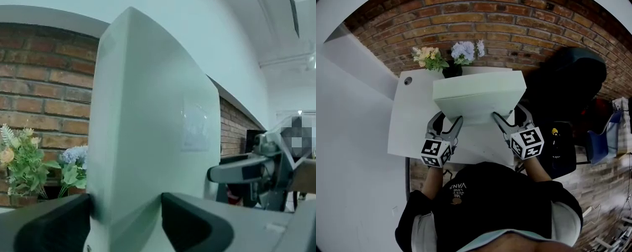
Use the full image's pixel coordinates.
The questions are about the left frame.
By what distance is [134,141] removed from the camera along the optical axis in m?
0.072

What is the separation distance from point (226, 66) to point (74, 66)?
995mm

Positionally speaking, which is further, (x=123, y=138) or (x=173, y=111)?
(x=173, y=111)

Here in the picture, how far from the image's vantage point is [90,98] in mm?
411

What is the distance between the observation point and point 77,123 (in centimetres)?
38.1

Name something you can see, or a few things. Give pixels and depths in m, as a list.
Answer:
- folder (145,147): 0.078 m

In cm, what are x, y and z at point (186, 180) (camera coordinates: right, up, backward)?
(2.8, -5.1, -11.6)

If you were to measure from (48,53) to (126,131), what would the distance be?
495 mm

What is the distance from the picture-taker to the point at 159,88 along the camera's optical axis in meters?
0.090

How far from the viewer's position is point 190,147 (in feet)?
0.395

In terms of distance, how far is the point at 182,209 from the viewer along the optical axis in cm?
6.7

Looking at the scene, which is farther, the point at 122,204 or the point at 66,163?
the point at 66,163

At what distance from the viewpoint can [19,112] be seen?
0.244 meters

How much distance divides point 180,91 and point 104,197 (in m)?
0.099

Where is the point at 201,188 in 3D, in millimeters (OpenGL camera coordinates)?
(53, -72, -141)

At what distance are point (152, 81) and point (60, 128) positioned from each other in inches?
16.16

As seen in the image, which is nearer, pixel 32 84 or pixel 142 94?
pixel 142 94

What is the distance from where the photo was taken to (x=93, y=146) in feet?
0.258
